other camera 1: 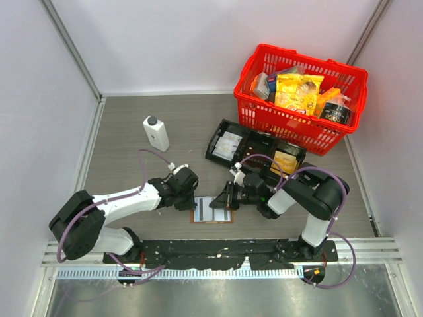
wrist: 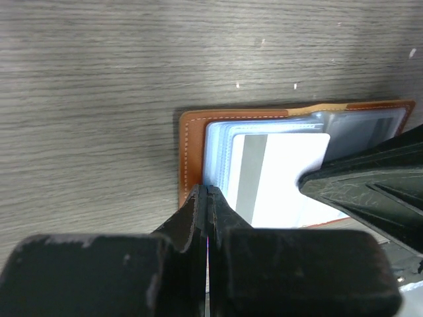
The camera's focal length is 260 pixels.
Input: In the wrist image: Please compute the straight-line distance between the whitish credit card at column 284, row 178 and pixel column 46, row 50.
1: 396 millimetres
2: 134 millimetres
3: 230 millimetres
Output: 2
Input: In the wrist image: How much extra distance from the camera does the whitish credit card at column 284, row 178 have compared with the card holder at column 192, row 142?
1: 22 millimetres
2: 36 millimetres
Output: 1
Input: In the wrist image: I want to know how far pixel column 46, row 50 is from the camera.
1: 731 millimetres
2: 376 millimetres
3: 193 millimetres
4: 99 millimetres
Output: 4
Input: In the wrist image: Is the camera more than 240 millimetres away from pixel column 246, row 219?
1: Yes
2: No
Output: 2
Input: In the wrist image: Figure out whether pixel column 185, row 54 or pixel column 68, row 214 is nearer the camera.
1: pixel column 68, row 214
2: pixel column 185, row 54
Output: 2
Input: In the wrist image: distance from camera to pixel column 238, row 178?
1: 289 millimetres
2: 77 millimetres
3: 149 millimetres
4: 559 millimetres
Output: 3
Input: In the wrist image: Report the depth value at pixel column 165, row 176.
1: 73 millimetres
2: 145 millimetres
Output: 2
